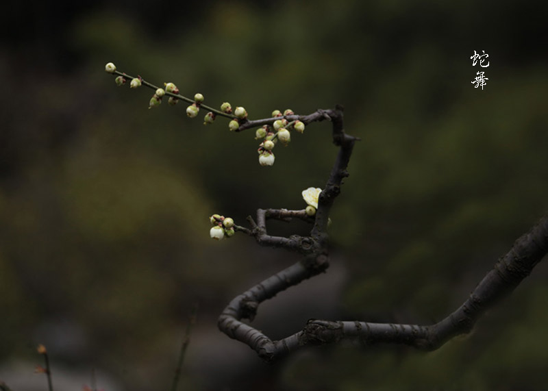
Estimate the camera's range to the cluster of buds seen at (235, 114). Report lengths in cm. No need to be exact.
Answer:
52 cm
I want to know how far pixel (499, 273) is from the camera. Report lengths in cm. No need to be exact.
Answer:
51 cm
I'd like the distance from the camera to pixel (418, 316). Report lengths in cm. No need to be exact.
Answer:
68 cm
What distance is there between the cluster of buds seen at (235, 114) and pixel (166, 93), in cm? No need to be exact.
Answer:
4 cm
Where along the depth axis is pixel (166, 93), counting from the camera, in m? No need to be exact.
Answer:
0.52 m
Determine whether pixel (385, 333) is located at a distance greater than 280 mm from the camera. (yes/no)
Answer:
Yes
